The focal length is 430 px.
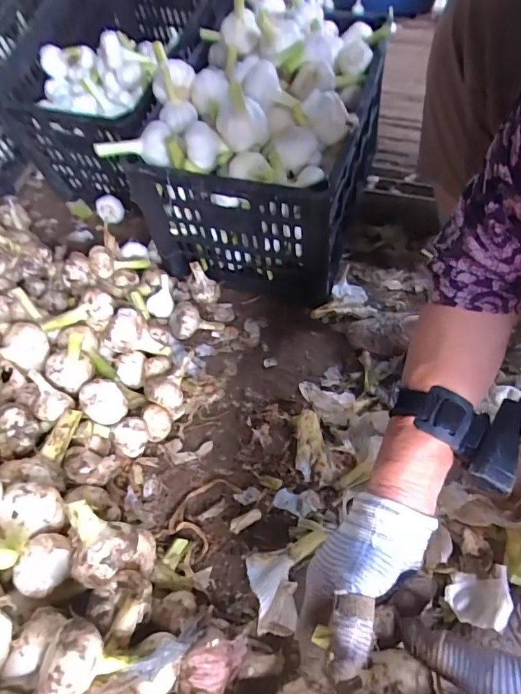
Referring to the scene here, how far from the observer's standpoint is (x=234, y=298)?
29.87 inches

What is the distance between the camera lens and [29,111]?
777 millimetres

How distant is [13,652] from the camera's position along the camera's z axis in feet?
1.00

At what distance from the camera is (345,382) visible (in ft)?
2.05

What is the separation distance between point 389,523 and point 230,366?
15.53 inches

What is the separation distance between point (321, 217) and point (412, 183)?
425mm

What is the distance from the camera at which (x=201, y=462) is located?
0.54 metres

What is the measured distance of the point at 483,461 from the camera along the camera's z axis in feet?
1.02

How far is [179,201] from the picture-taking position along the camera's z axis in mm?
659

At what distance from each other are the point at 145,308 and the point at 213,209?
0.600ft

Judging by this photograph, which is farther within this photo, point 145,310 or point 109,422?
point 145,310

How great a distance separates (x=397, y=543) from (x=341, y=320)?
469 mm

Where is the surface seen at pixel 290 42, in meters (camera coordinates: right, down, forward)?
(0.044, -0.443, 0.674)

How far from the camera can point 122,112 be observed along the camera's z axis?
76.9 centimetres

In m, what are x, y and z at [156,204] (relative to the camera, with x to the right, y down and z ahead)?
(-0.156, -0.213, 0.681)

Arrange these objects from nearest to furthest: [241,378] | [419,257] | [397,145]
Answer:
[241,378] < [419,257] < [397,145]

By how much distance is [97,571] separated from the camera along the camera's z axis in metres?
0.35

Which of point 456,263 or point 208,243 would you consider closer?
point 456,263

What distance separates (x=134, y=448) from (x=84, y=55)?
0.77m

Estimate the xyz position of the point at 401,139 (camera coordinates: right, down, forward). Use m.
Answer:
(0.344, -0.500, 1.093)

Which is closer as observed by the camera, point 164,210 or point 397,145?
point 164,210

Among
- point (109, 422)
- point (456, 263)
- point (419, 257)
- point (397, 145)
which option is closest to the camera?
point (456, 263)

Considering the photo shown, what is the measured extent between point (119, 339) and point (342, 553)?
41.0cm
